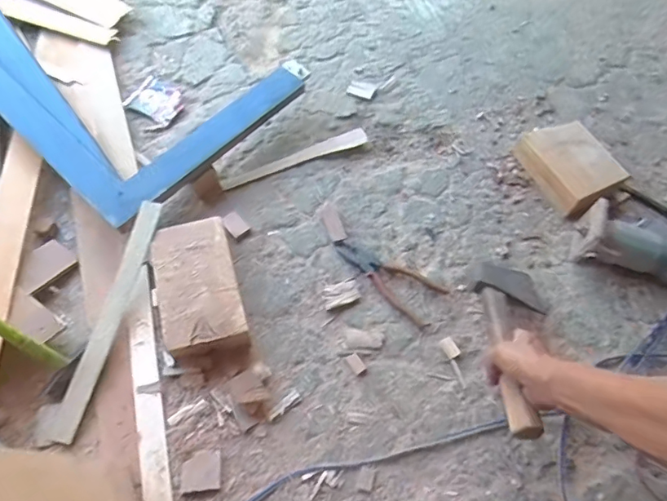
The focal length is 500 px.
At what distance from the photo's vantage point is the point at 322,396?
0.751 metres

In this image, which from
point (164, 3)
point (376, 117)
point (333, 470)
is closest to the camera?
point (333, 470)

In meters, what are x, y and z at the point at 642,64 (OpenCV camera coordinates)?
(0.667, -0.401, 1.073)

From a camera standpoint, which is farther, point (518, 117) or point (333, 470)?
point (518, 117)

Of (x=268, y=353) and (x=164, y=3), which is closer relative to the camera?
(x=268, y=353)

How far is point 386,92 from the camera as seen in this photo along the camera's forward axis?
102.9cm

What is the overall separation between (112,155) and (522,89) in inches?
32.55

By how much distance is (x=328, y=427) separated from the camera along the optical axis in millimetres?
731

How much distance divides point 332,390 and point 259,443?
12.9cm

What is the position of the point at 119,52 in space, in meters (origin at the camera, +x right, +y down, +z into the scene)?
(-0.449, -0.415, 1.043)

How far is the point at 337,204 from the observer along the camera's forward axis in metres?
0.906

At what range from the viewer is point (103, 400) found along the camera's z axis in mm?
724

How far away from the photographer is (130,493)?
0.643 meters

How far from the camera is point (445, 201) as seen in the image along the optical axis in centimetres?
91.3

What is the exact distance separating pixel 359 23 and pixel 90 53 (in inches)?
22.59

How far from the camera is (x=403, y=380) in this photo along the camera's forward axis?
767 millimetres

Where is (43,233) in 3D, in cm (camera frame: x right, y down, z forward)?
(-48.9, -2.8, 83.8)

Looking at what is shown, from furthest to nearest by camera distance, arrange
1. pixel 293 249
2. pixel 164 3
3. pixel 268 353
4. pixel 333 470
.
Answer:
pixel 164 3 > pixel 293 249 > pixel 268 353 > pixel 333 470

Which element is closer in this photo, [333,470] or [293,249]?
[333,470]

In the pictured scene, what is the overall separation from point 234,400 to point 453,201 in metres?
0.515

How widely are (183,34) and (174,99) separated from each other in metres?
0.186

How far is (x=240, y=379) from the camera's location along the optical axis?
72.3 centimetres

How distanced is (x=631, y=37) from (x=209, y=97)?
0.934 m
